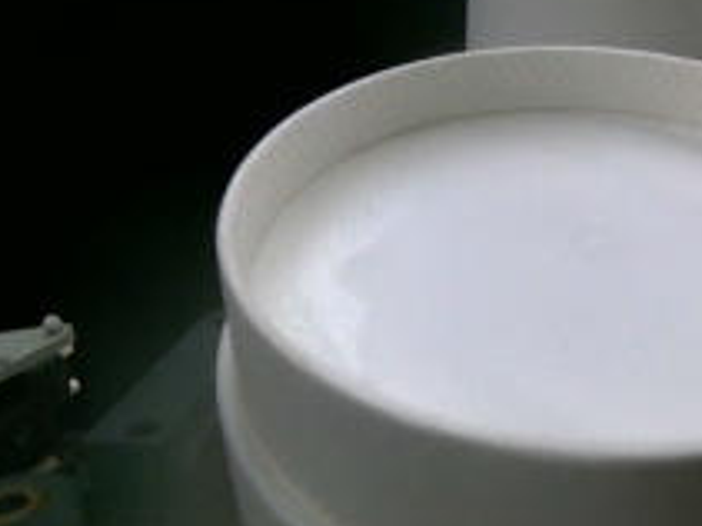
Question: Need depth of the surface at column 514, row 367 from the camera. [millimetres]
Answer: 66 mm.

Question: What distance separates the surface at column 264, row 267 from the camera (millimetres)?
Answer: 78 mm.

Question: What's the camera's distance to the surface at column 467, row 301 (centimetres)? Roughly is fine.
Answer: 7 cm.

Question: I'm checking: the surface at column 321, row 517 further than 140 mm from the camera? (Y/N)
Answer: N.

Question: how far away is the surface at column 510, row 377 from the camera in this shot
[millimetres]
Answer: 65 mm.

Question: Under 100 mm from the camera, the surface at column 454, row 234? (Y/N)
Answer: Y.

